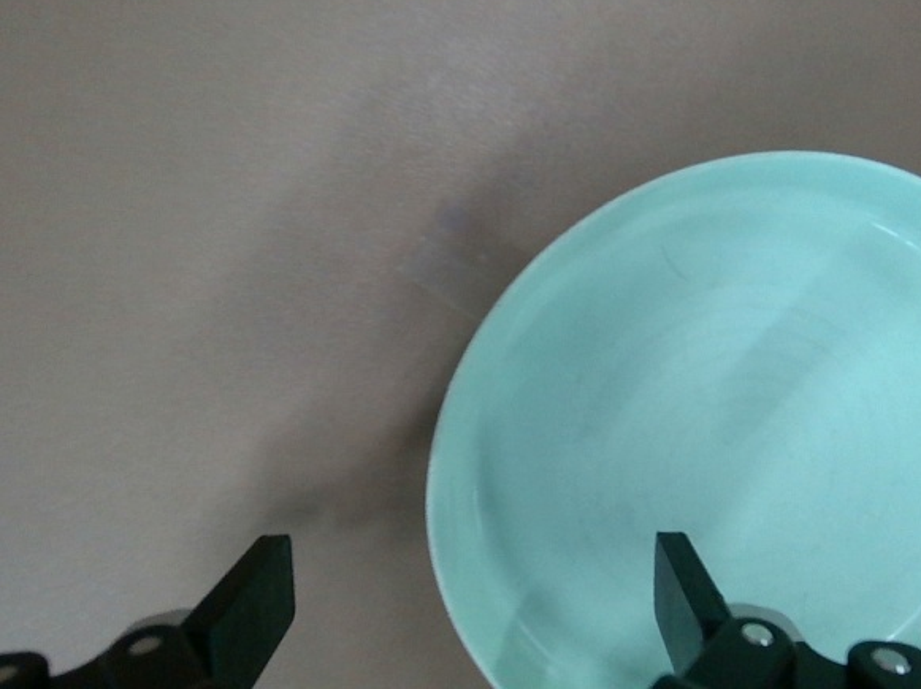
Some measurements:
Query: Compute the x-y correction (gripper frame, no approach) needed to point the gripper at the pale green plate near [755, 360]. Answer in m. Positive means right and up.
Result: [0.078, 0.049]
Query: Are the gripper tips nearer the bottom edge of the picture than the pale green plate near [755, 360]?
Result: yes
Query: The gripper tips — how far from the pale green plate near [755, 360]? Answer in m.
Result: 0.093
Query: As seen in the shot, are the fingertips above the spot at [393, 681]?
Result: yes
